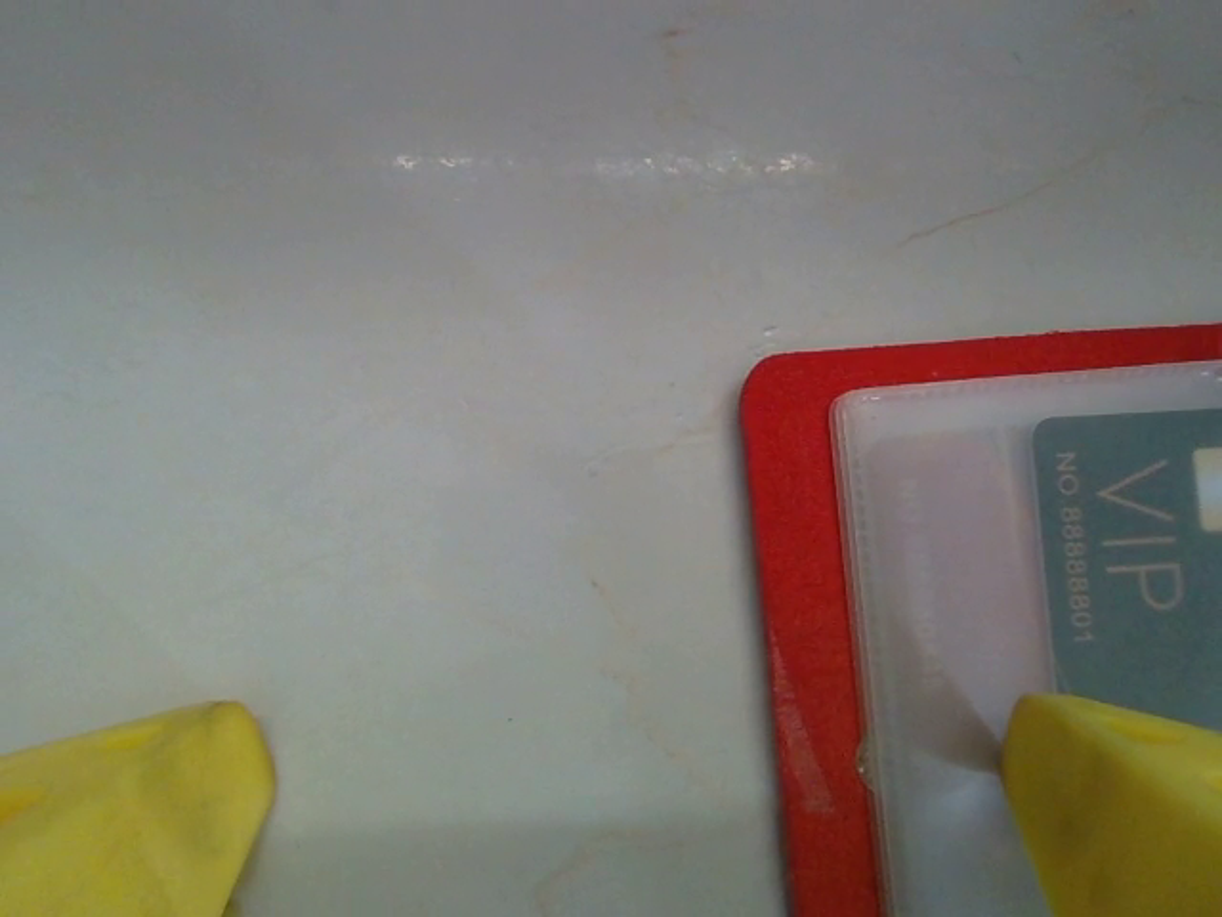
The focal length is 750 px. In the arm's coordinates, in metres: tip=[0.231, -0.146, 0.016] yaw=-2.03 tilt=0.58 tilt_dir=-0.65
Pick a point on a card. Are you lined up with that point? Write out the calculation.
Card: at (1135, 554)
Where the gripper would land: (620, 729)
Error right in the picture ≈ 0.071 m
Error up in the picture ≈ 0.022 m
Picture right, in the arm's axes = (cos(yaw), sin(yaw)) = (cos(-2.03), sin(-2.03)) = (-0.443, -0.896)
Picture up, in the arm's axes = (-sin(yaw), cos(yaw)) = (0.896, -0.443)
Move = error right * picture right + error up * picture up = 0.071 * (-0.443, -0.896) + 0.022 * (0.896, -0.443) = (-0.012, -0.073) m
Goal = tip + move = (0.231, -0.146) + (-0.012, -0.073) = (0.219, -0.219) m
Distance to move = sqrt((-0.012)^2 + (-0.073)^2) = 0.074 m
Lined up (within 0.02 m)? 0.074 >= 0.02, so no
